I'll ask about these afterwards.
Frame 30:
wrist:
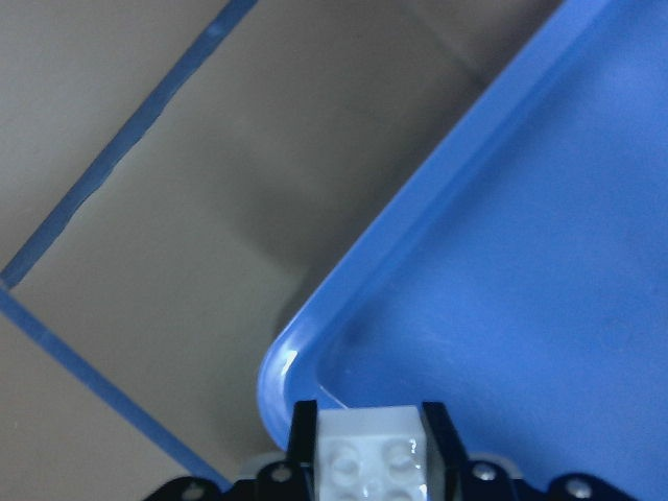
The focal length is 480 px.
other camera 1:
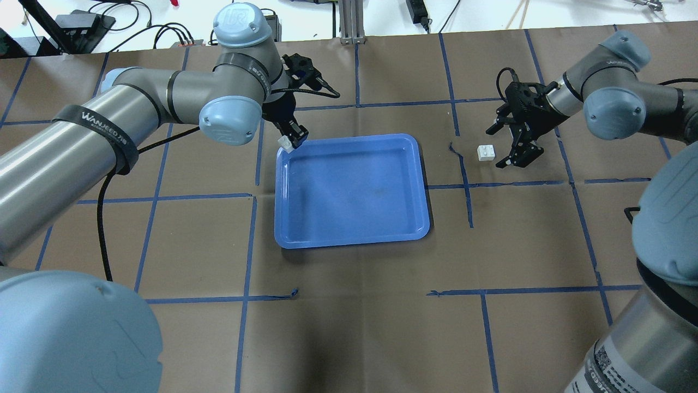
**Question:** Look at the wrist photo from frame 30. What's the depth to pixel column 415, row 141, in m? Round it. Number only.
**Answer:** 0.23

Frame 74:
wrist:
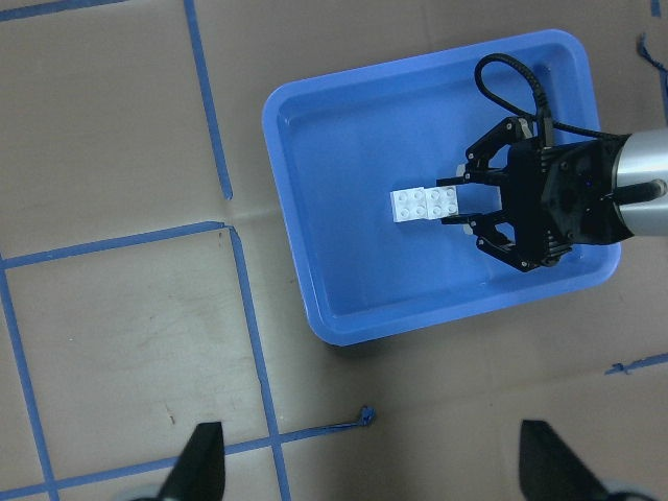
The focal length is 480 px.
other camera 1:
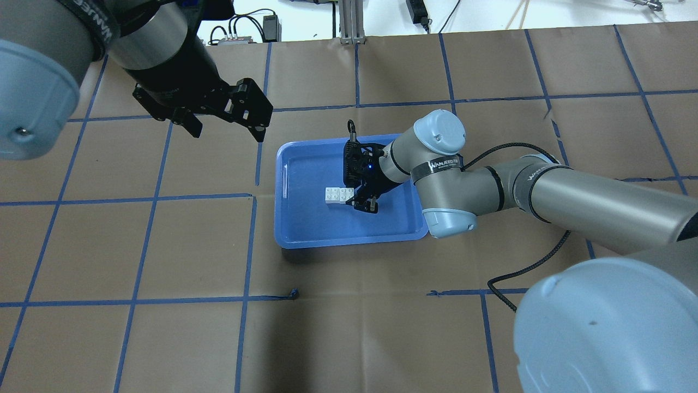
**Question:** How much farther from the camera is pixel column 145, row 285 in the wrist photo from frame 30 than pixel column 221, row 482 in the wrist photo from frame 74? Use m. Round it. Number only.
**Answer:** 0.10

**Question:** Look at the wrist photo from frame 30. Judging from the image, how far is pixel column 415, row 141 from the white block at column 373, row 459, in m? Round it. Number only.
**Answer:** 0.15

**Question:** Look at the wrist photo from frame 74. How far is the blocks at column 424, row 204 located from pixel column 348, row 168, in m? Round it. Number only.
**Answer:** 0.09

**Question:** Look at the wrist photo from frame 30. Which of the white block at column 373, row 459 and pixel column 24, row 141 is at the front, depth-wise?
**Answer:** white block at column 373, row 459

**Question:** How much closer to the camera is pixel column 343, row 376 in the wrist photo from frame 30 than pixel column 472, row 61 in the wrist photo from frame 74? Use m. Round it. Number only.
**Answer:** 0.24

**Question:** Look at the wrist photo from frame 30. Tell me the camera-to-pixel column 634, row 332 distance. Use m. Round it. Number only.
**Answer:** 0.24

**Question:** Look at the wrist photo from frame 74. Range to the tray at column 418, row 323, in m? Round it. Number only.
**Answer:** 0.50

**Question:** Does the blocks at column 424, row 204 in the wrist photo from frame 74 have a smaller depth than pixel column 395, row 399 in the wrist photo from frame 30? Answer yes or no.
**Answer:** No

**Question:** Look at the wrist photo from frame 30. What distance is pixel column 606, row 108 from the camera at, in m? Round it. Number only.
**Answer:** 0.23

